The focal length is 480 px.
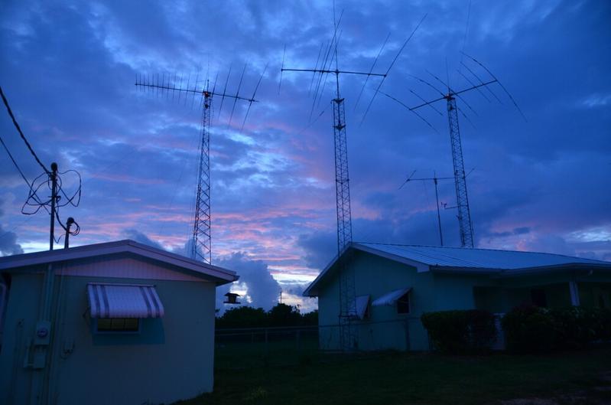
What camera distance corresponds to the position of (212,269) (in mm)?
10859

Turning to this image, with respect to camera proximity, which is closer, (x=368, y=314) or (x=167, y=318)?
(x=167, y=318)

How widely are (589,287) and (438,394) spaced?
46.3 ft

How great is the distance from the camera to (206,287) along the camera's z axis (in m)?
11.1

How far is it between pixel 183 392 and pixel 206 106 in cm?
983

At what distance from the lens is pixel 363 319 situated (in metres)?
20.1

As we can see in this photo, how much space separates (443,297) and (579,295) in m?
6.24

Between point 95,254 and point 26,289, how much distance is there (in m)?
1.36

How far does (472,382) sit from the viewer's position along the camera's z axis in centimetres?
980

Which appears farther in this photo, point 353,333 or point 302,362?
point 353,333

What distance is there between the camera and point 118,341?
31.8 ft

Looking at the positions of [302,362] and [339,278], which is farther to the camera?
[339,278]

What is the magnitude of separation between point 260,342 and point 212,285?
877 centimetres

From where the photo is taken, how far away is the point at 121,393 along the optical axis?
9.56 metres

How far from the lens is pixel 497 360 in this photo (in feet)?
42.2

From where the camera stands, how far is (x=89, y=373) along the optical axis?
934 centimetres

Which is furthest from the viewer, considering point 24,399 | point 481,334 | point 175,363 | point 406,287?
point 406,287

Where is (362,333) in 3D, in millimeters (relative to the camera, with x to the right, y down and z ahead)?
(2423, 5523, 20156)

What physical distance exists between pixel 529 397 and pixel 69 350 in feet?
27.9

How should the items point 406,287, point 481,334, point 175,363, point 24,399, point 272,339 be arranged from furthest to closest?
point 272,339 → point 406,287 → point 481,334 → point 175,363 → point 24,399

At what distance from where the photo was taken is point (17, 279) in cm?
905

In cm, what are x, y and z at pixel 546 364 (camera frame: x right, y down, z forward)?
(592, 397, 1173)

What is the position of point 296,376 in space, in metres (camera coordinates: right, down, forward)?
(-0.24, 4.54, 12.48)
